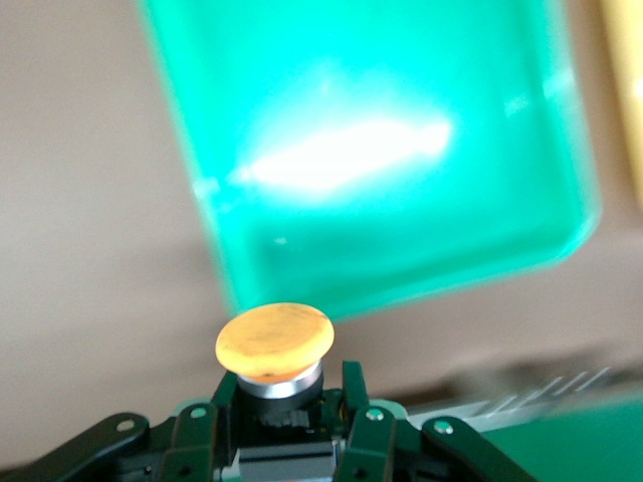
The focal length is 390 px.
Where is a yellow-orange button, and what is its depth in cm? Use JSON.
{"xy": [277, 340], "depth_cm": 13.2}
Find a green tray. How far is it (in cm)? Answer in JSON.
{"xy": [387, 151], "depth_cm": 28.1}
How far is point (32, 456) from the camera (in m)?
0.309
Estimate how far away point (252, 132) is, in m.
0.281
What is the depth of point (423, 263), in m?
0.288
